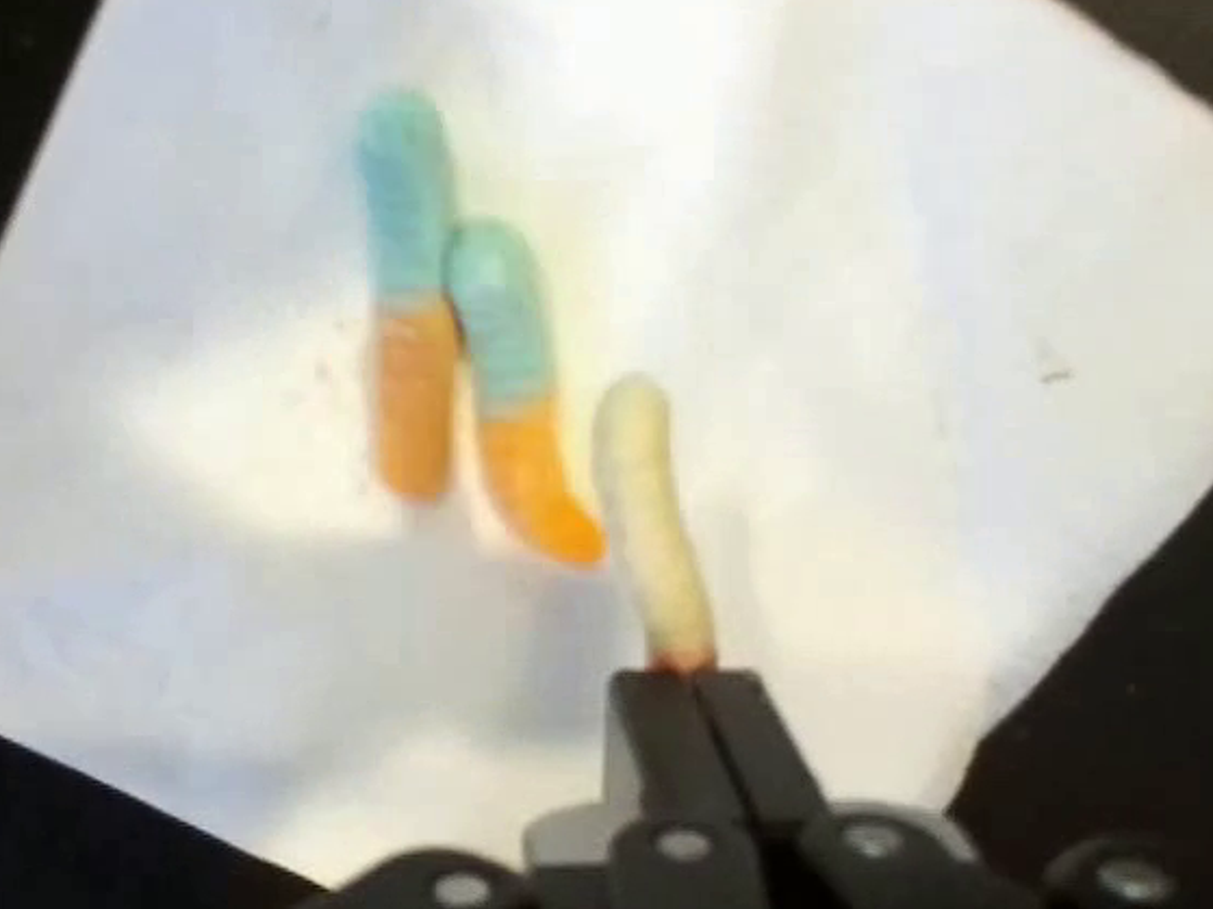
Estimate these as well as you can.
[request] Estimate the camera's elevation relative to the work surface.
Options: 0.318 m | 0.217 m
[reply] 0.217 m
